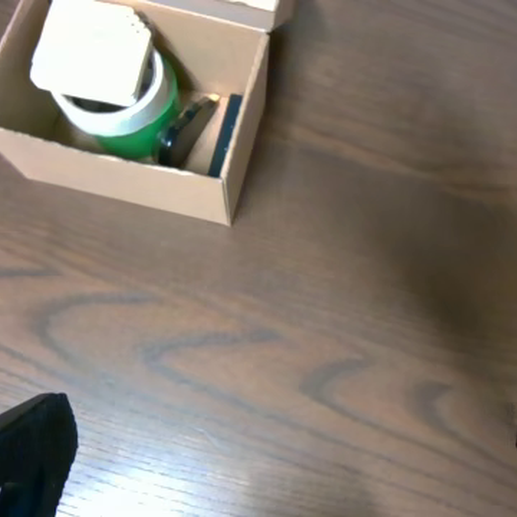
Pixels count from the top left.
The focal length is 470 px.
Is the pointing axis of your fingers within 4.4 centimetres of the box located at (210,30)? No.
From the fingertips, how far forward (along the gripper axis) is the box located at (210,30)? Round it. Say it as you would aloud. Thirty-five centimetres.
